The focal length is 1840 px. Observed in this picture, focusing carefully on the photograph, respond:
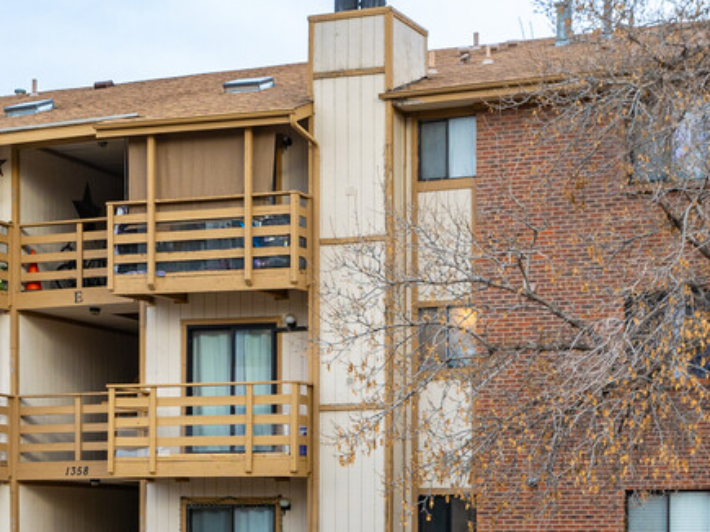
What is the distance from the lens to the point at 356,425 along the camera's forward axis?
961 inches

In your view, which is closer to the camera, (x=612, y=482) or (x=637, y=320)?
(x=637, y=320)

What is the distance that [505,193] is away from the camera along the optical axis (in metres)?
27.8

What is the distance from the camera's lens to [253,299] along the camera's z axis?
29327mm

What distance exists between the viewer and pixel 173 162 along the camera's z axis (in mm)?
29270

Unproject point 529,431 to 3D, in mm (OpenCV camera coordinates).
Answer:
(2087, 1989, 22203)

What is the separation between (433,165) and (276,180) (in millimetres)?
2503

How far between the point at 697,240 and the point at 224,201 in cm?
1023

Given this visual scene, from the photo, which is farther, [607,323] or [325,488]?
[325,488]

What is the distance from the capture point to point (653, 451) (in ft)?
84.5

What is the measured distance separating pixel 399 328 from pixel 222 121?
5318 millimetres

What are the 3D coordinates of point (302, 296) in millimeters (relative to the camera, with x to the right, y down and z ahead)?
(-831, 479, 29219)

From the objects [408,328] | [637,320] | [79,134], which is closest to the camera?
[637,320]

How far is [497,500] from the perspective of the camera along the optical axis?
26738 mm

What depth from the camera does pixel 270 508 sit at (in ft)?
95.2

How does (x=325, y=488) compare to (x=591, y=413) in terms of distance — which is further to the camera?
(x=325, y=488)

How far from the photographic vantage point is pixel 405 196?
1118 inches

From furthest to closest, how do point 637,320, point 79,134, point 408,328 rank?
point 79,134 → point 408,328 → point 637,320

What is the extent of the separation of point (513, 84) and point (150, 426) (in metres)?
7.59

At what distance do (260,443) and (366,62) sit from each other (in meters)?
6.11

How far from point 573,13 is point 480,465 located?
5696 mm

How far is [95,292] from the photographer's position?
30.4 m

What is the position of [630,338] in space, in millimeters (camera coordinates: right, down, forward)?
(3072, 818, 20840)
